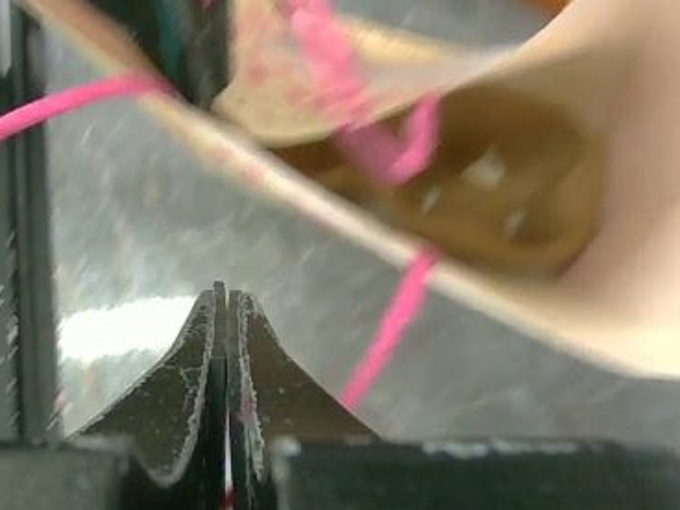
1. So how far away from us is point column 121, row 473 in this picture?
3.5 cm
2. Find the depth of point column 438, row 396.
39.7 cm
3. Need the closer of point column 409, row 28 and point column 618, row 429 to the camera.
Point column 618, row 429
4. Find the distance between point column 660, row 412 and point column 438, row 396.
11.0 cm
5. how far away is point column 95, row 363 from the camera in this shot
40.1 cm
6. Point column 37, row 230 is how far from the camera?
42.5 cm
